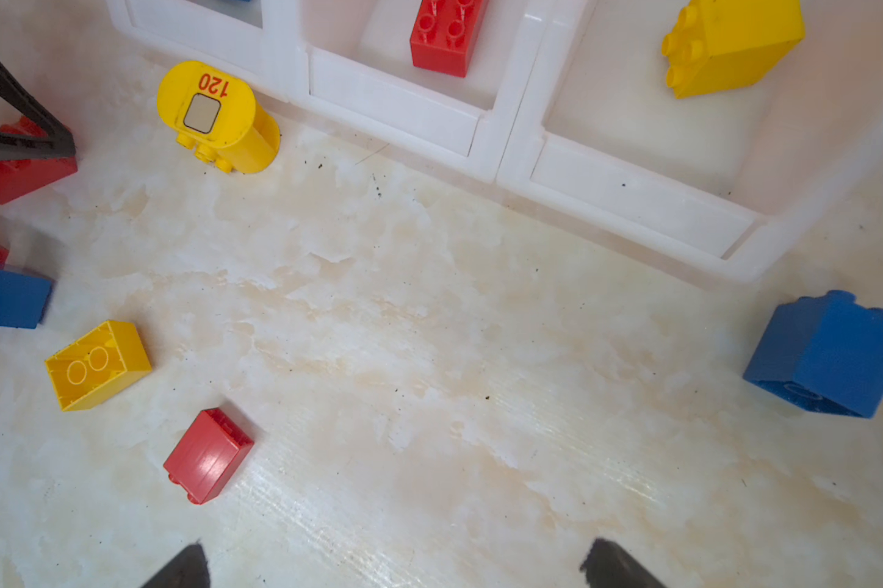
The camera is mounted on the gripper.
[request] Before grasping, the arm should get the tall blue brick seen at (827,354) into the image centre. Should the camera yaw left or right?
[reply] right
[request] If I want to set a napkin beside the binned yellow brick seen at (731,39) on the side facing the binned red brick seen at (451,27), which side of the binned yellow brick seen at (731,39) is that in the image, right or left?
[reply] left
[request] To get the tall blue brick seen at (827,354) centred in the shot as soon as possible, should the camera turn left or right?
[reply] right
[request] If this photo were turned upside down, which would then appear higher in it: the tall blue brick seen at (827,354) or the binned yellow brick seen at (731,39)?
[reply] the tall blue brick
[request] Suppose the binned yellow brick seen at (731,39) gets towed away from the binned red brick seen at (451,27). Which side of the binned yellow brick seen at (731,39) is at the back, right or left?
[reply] left
